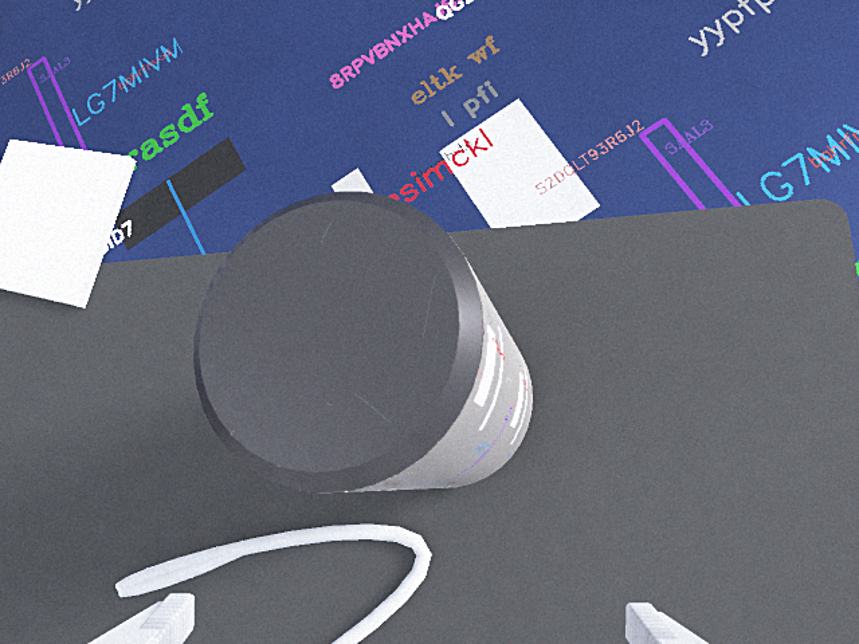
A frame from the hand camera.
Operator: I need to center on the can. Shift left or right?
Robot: left
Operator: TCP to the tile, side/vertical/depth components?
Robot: left by 0.170 metres, then up by 0.110 metres, then forward by 0.179 metres
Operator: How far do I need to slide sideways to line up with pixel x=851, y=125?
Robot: right by 0.160 metres
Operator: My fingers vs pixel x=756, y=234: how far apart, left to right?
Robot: right by 0.124 metres
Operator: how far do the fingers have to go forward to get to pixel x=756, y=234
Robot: approx. 0.101 metres
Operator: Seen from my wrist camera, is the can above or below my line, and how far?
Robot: up by 0.055 metres
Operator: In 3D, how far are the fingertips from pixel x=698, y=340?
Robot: approx. 0.151 metres
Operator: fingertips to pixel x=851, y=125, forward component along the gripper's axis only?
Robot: approx. 0.102 metres
